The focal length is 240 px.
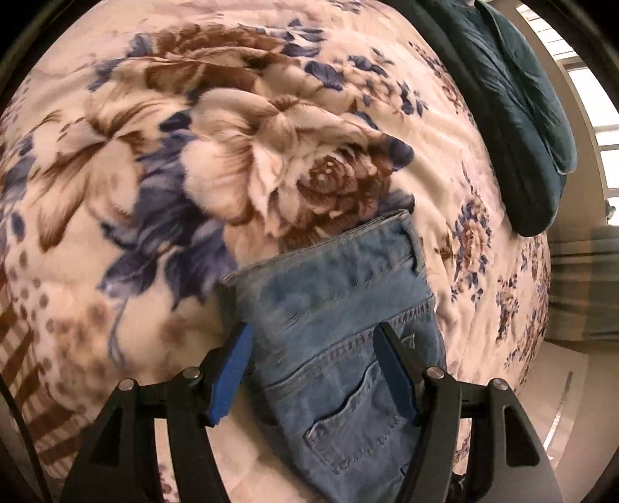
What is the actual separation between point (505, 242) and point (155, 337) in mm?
623

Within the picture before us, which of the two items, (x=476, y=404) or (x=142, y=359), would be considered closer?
(x=476, y=404)

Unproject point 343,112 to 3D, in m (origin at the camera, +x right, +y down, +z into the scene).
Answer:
(0.032, -0.144, 0.195)

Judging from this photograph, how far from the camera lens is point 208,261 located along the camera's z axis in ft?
0.505

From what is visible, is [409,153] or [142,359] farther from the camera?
[409,153]

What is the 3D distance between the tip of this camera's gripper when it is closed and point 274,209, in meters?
0.089

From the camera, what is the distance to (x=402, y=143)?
212mm

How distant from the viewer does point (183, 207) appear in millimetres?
142

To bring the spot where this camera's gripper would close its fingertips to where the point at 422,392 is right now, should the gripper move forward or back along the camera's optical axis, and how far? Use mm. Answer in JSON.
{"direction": "back", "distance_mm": 62}

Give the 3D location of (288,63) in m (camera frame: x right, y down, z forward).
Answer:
(-0.021, -0.182, 0.161)

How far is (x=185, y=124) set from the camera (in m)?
0.142

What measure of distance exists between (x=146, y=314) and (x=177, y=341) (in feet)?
0.098

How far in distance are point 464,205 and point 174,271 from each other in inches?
14.62

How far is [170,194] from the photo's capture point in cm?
13.7

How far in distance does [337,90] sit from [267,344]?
0.756 ft

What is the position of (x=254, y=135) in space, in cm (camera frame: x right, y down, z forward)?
(-4.5, -10.0, 16.6)

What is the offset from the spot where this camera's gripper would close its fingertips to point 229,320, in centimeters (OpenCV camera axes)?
(-5.6, 0.6, 2.3)

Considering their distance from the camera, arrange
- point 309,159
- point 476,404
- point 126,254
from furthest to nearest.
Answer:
point 309,159 → point 126,254 → point 476,404

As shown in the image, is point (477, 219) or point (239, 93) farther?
point (477, 219)

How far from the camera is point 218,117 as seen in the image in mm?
151

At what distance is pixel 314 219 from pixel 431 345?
0.526 feet

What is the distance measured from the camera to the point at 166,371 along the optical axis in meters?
0.139

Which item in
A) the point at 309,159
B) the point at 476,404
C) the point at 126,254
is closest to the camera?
the point at 476,404

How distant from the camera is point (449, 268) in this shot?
0.886 ft

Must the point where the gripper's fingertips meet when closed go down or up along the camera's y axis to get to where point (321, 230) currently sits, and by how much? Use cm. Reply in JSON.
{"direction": "up", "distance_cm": 6.0}

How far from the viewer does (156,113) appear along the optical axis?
130 millimetres
